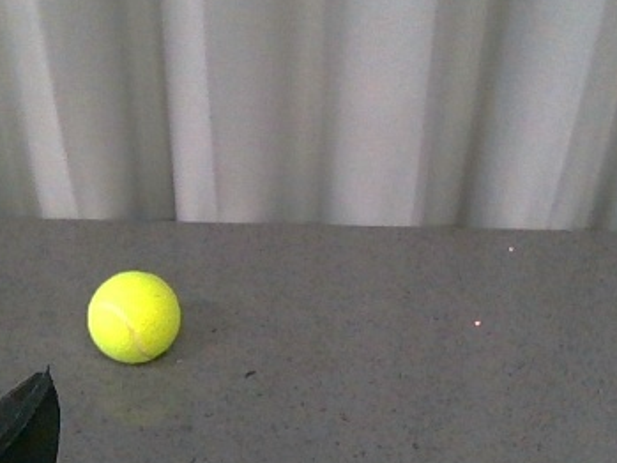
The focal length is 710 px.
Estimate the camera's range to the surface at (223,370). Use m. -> around 0.517 m
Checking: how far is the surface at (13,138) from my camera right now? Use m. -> around 0.688 m
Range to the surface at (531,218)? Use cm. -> around 72.5 cm
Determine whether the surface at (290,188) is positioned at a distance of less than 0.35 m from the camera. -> no
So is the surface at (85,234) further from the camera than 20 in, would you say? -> yes
